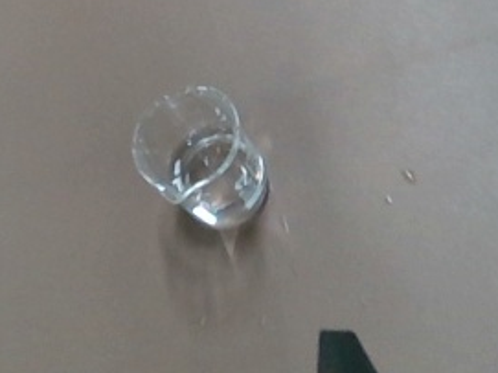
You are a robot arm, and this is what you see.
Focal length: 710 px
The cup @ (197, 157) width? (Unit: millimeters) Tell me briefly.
Somewhere near 54 millimeters.

